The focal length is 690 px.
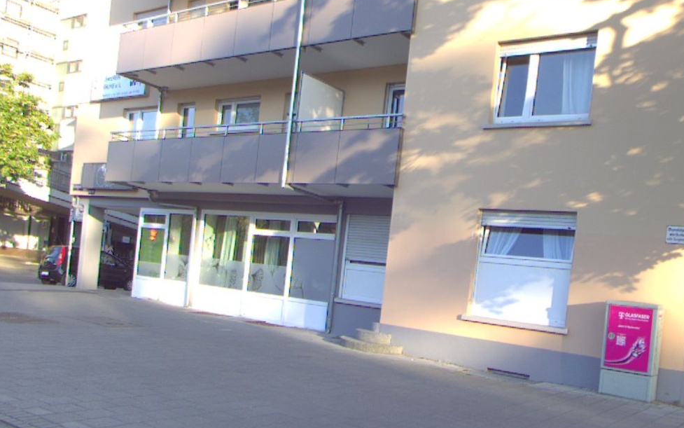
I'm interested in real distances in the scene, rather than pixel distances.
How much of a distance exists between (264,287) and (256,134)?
3.67 meters

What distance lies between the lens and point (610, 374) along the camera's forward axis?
9603 millimetres

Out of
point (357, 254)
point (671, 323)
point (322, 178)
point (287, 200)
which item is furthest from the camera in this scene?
point (287, 200)

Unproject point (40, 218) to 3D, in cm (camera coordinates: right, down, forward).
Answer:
(-2188, 45, 5252)

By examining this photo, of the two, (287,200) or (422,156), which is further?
(287,200)

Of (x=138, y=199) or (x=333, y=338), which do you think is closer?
(x=333, y=338)

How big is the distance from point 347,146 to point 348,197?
2007mm

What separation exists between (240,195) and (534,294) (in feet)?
29.8

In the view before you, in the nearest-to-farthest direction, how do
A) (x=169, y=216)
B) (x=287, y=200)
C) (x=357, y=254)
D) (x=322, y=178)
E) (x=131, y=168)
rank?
(x=322, y=178)
(x=357, y=254)
(x=287, y=200)
(x=131, y=168)
(x=169, y=216)

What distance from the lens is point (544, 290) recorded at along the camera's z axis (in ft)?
36.0

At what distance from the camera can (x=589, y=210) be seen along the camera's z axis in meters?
10.5

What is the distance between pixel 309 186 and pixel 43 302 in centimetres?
721

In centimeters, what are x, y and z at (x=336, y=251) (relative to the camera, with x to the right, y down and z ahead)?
(-10, 81, 1545)

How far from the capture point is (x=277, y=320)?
1681 centimetres

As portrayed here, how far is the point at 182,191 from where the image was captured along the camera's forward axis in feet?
62.4

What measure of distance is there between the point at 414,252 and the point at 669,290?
4.49 m

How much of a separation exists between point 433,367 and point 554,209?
3.14 meters

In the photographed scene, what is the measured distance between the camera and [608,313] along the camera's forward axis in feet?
31.8

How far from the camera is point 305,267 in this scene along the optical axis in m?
16.5

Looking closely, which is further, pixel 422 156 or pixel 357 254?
pixel 357 254

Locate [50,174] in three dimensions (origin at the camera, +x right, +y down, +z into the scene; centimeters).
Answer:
(-1908, -233, 4787)

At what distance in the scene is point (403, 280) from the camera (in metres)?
12.6

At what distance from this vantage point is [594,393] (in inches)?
384
